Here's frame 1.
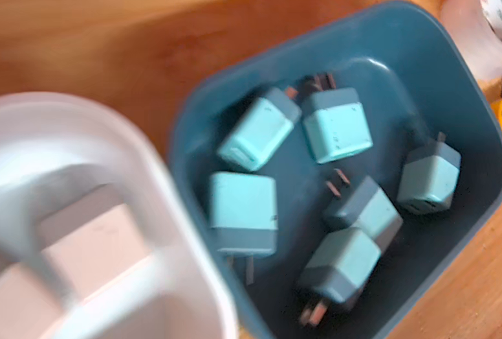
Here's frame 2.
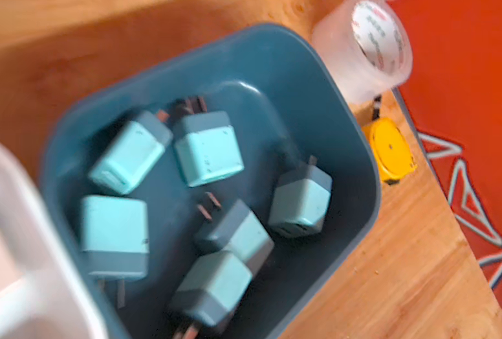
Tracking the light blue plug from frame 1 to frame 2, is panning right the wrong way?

yes

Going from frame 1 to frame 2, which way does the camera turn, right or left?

right

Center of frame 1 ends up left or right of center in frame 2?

left

